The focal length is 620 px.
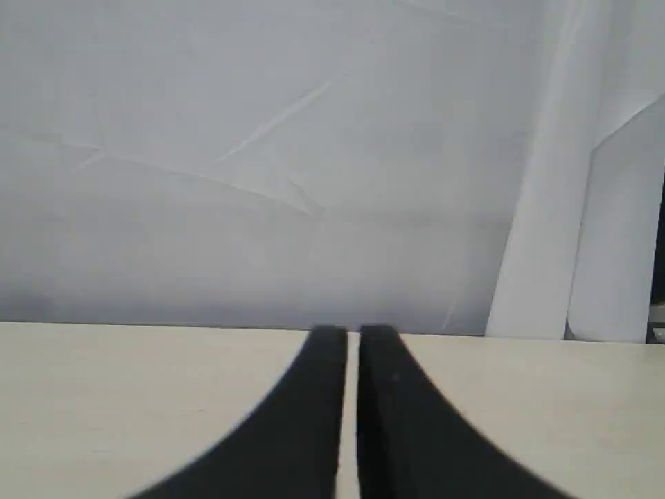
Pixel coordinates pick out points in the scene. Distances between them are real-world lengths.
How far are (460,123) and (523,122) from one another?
0.235ft

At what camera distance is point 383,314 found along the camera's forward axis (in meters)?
0.757

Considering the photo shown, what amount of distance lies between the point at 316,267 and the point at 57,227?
0.957 feet

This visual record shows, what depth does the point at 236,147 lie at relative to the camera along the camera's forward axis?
0.680m

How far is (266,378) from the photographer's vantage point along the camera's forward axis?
610mm

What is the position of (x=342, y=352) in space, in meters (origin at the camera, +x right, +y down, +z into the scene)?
(0.002, 0.017, 0.102)

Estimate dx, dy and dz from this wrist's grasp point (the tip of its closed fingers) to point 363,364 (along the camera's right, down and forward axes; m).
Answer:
(0.001, -0.004, -0.017)

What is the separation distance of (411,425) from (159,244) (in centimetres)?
66.4

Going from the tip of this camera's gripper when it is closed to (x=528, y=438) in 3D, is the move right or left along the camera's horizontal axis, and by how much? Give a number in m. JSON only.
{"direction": "right", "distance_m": 0.168}

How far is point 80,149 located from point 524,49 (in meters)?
0.490

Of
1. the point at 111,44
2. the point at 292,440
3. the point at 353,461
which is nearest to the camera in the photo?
the point at 292,440

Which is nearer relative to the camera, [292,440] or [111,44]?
[292,440]

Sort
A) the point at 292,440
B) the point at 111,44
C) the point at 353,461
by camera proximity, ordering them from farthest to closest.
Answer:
the point at 111,44 → the point at 353,461 → the point at 292,440

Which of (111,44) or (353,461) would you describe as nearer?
(353,461)

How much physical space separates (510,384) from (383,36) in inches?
15.27

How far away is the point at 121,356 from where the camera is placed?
627mm

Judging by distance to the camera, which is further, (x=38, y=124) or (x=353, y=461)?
(x=38, y=124)

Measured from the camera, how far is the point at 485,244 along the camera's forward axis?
735mm

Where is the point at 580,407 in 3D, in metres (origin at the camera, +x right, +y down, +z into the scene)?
(0.242, 0.155, 0.609)

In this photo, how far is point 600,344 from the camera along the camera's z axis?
764 mm

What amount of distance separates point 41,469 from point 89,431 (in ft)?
0.172

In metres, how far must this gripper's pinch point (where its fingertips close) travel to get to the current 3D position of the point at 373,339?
0.013

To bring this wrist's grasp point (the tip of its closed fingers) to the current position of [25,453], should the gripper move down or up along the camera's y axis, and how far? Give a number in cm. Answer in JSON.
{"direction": "down", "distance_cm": 12.8}

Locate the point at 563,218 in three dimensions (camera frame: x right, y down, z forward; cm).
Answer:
(26.8, -3.6, 71.6)

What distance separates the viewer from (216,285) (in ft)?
2.399

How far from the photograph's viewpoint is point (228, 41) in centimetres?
64.3

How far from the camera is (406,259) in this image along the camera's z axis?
73.5 cm
